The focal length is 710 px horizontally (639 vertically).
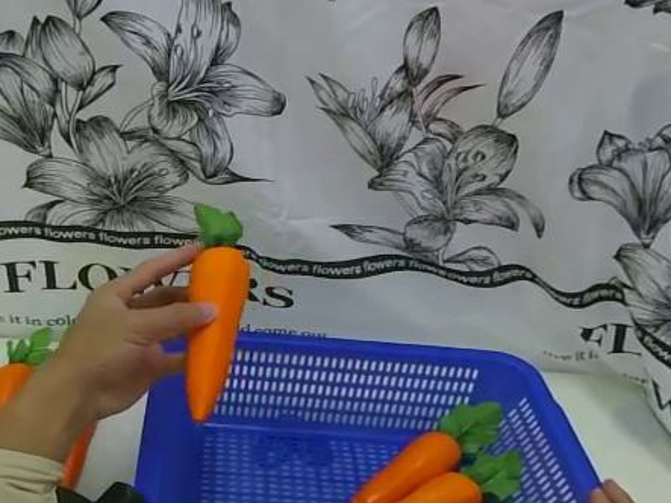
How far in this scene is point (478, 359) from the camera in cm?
69.4

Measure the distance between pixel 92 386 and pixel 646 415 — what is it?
24.62 inches

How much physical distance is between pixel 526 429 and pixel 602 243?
0.213 m

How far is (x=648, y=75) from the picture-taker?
2.117 ft

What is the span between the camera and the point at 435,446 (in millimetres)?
662

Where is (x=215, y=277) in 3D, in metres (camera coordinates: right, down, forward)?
(-0.082, 0.020, 0.479)

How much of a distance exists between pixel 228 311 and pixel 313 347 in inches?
9.36

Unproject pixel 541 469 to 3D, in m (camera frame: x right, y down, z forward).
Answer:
(0.166, 0.200, 0.621)

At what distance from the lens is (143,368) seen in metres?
0.456

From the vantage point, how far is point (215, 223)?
522mm

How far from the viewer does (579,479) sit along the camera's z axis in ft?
1.904

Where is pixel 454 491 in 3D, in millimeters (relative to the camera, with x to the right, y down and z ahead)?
(97, 225, 623)

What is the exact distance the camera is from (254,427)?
2.213 feet

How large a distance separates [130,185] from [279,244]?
0.152 metres

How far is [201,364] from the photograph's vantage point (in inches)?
17.56

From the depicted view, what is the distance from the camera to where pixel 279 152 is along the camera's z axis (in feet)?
2.064
